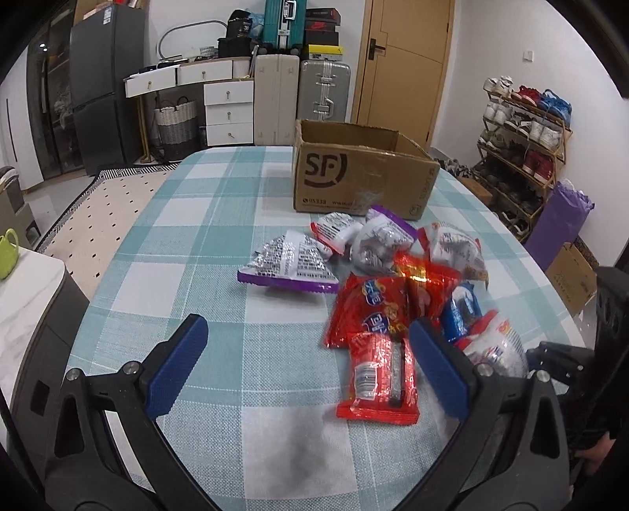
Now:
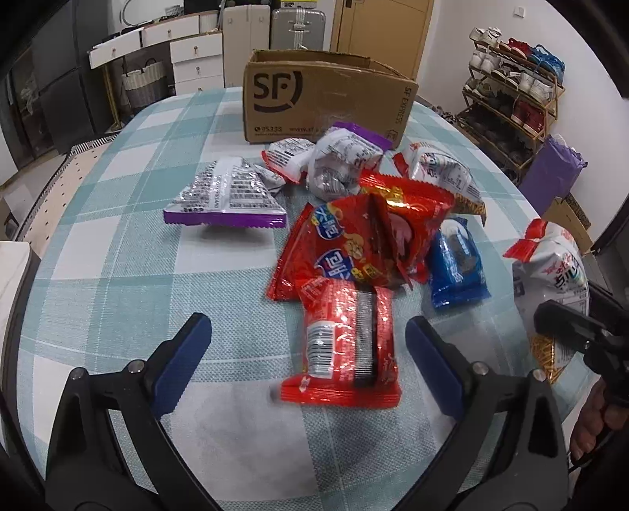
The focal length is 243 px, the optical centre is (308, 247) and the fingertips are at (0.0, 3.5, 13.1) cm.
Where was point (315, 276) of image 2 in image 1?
[361, 331]
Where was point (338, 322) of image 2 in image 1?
[379, 362]
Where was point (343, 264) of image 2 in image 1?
[382, 322]
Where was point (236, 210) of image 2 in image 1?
[302, 278]
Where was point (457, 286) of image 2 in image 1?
[462, 337]
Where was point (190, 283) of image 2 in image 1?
[260, 332]
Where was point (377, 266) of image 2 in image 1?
[406, 324]
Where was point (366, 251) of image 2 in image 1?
[399, 314]
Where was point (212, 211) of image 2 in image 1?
[282, 277]
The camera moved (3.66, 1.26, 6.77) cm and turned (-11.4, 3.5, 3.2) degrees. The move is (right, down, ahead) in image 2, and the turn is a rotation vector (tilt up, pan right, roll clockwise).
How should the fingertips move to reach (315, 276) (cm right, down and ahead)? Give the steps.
Match in image 1: (361, 331)
Lens distortion: too large to triangulate
Estimated depth ~ 16.3 cm
Right of the camera = (x - centre x) * depth / focal length = (315 - 308) * 16.3 / 243 = 0.5 cm
Down from the camera = (y - centre y) * depth / focal length = (276 - 247) * 16.3 / 243 = 1.9 cm
Offset = (right, down, depth) - fingertips = (0.5, 1.9, 16.3) - (0.0, 3.5, 13.1) = (0.5, -1.6, 3.2) cm
Between the fingers? no
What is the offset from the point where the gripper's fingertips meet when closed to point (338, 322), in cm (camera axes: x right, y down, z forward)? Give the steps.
Match in image 1: (379, 362)
Lens distortion: too large to triangulate
Estimated depth ~ 13.9 cm
Right of the camera ~ 1.7 cm
Down from the camera ~ 4.5 cm
Offset = (right, down, depth) - fingertips = (1.7, 4.5, 13.9) - (0.0, 3.5, 13.1) = (1.7, 1.0, 0.8) cm
Between the fingers? maybe
